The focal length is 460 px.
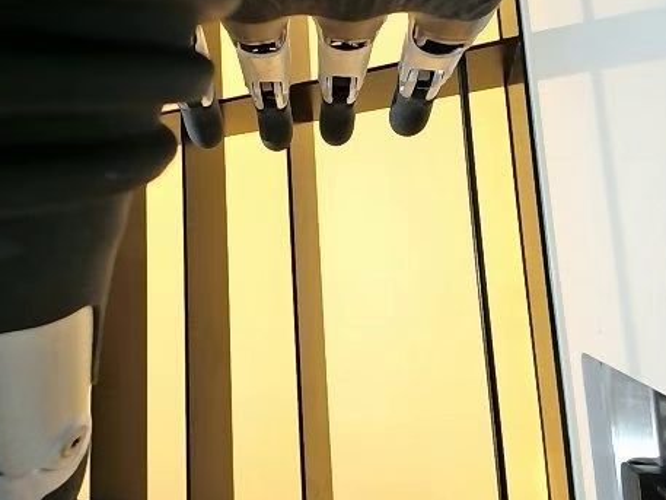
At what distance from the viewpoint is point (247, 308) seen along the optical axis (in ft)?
2.78

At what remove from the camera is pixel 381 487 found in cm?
78.7

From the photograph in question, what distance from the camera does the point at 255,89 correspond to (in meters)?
0.15

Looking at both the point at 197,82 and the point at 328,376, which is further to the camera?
the point at 328,376

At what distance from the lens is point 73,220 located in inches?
2.23

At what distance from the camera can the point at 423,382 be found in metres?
0.80

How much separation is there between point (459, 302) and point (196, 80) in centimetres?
78.6

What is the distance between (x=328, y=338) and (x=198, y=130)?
704 millimetres

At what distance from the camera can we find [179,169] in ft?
2.92

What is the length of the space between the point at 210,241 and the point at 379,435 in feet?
1.49

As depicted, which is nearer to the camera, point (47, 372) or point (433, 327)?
point (47, 372)

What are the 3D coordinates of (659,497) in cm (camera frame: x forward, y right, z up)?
(40.1, 26.0, -20.0)

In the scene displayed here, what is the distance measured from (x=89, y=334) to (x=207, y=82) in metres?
0.04

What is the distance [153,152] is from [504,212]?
0.83m

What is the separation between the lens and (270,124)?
170mm

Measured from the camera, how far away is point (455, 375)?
2.599 feet

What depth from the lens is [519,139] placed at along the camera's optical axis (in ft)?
2.70

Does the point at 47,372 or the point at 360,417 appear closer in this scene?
the point at 47,372

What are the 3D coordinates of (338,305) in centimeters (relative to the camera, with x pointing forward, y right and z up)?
(84.1, 0.9, -10.1)

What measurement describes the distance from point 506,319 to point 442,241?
164 mm

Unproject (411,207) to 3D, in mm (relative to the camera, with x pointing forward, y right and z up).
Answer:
(840, 135, 74)
